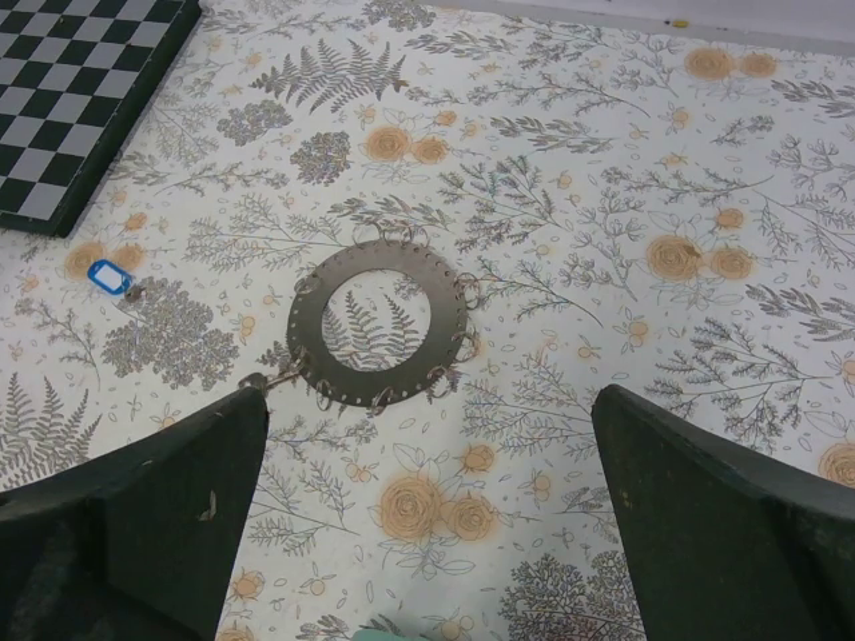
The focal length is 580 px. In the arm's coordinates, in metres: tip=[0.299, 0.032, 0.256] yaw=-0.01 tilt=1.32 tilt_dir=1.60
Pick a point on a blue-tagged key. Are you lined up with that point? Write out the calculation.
Blue-tagged key: pixel (110, 277)
Where the gripper would land if it went straight down: (489, 521)
Gap right in the picture: about -0.318 m
Gap up in the picture: about 0.204 m
Picture right, in the arm's axes = (cos(yaw), sin(yaw)) = (cos(-0.01), sin(-0.01)) = (1.000, -0.010)
Picture up, in the arm's axes = (-sin(yaw), cos(yaw)) = (0.010, 1.000)
Move = gap right * picture right + gap up * picture up = -0.318 * (1.000, -0.010) + 0.204 * (0.010, 1.000) = (-0.316, 0.207) m
Target = tip + move = (0.299, 0.032) + (-0.316, 0.207) = (-0.017, 0.239) m
Distance to move = sqrt((-0.316)^2 + 0.207^2) = 0.378 m
Lined up (within 0.02 m)? 0.378 >= 0.02, so no
